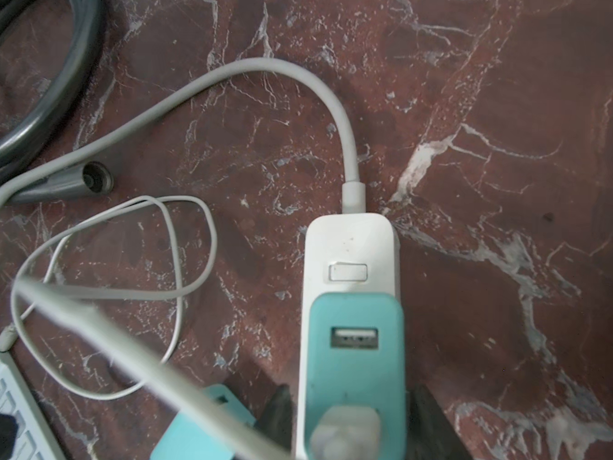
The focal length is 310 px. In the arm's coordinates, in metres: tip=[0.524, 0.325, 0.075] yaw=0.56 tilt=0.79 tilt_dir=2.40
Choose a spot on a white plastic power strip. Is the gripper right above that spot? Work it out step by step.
White plastic power strip: at (351, 244)
Going straight down, the gripper lands at: (350, 399)
Error right in the picture ~ -0.007 m
Error up in the picture ~ 0.053 m
Picture right, in the arm's axes = (cos(yaw), sin(yaw)) = (cos(0.56), sin(0.56)) = (0.847, 0.531)
Picture up, in the arm's axes = (-sin(yaw), cos(yaw)) = (-0.531, 0.847)
Move = error right * picture right + error up * picture up = -0.007 * (0.847, 0.531) + 0.053 * (-0.531, 0.847) = (-0.034, 0.041) m
New position = tip + move = (0.524, 0.325) + (-0.034, 0.041) = (0.490, 0.366) m
Length of the move = sqrt((-0.034)**2 + 0.041**2) = 0.053 m
Lined up (within 0.02 m)? 0.053 >= 0.02, so no
